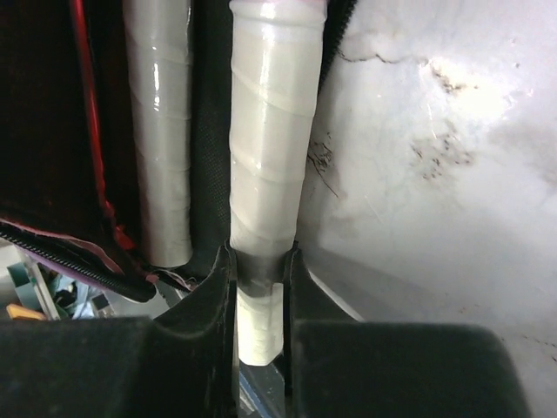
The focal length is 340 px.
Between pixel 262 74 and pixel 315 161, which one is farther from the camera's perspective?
pixel 315 161

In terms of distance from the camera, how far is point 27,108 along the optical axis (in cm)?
13.7

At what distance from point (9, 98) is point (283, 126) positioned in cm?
11.0

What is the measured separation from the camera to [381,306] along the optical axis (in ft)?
0.408

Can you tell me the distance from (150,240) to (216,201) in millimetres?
47

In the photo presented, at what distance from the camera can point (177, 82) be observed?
13.8 cm

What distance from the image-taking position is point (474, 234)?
8.9 centimetres

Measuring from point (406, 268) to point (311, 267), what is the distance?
0.048 m

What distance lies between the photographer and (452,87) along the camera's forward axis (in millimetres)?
81

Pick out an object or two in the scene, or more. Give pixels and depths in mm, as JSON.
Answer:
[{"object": "racket handle", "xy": [265, 131], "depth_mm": 104}]

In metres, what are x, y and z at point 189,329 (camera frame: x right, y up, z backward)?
(-0.019, -0.025, -0.071)

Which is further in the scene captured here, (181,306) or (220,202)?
(220,202)

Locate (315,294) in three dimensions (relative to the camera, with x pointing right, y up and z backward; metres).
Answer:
(0.009, -0.023, -0.094)

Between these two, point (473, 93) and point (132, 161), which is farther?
point (132, 161)

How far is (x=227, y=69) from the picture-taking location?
0.128m

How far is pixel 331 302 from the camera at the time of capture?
0.088 metres

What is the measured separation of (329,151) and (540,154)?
0.197 ft

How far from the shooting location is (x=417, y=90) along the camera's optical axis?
0.288 ft
